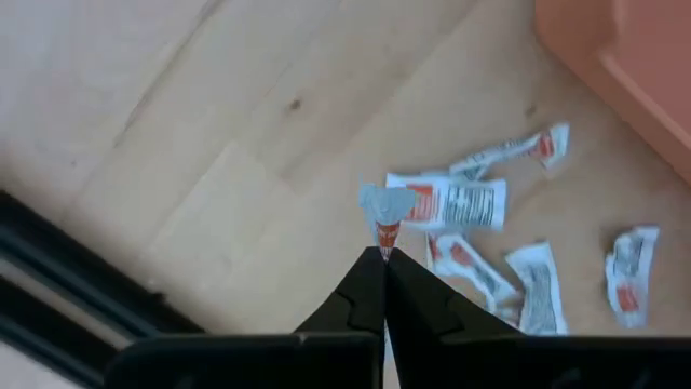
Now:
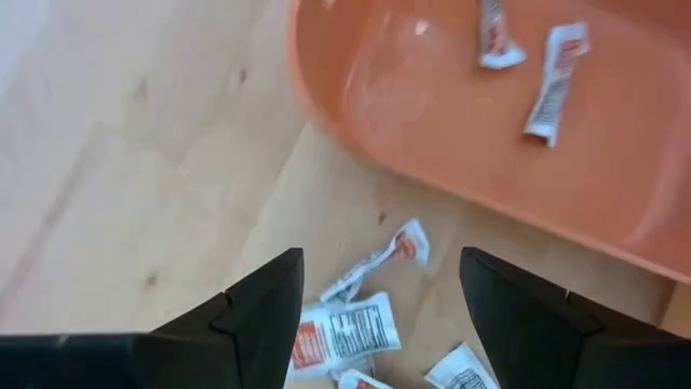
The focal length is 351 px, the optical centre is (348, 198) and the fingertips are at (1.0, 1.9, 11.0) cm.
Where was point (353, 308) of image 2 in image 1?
[473, 186]
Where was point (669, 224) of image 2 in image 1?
out of view
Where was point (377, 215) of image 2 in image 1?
[527, 106]
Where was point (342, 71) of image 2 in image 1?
out of view
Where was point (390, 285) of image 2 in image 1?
[512, 176]
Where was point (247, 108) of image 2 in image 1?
out of view
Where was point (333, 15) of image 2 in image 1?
out of view
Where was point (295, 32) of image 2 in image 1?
out of view
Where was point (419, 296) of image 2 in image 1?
[530, 193]
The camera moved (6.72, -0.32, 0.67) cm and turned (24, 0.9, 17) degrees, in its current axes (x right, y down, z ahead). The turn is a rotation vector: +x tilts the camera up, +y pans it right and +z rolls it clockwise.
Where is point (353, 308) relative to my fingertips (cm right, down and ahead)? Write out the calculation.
In image 1: (473, 186)
Lens distortion: small
Corrected for the turn = (473, 186) rotated by (-24, -0.9, -17) degrees = (486, 298)
Disparity in x = 486 - 353 = 133 px
Pixels from centre = 486 - 348 = 138 px
Depth = (focal length × move right - pixels from centre × move ahead) / disparity = (351 × 6.72 - 138 × 0.67) / 133 = (2358.72 - 92.46) / 133 = 2266.26 / 133 = 17.0 cm
Right of the camera = (x - centre x) × depth / focal length = (353 - 348) × 17.0 / 351 = 0.2 cm
Down from the camera = (y - centre y) × depth / focal length = (308 - 198) × 17.0 / 351 = 5.3 cm
Offset = (right, down, depth) - fingertips = (0.2, 5.3, 17.0) - (1.0, 1.9, 11.0) = (-0.8, 3.4, 6.0) cm
Between the fingers? no
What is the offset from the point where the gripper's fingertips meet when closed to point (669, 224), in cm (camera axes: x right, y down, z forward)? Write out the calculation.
In image 1: out of view, so can't triangulate
Depth by eye ≈ 17.1 cm
Right of the camera ≈ 15.9 cm
Down from the camera ≈ 1.3 cm
Offset = (right, down, depth) - fingertips = (15.9, 1.3, 17.1) - (1.0, 1.9, 11.0) = (14.9, -0.6, 6.1) cm
Between the fingers? no
